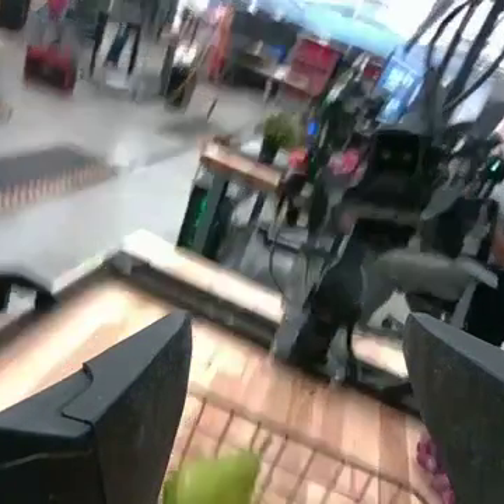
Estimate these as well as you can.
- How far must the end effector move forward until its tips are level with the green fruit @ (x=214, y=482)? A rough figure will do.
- Approx. 8in.
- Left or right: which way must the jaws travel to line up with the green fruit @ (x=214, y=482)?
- Left.
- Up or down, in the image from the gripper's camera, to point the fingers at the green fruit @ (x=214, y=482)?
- Down.
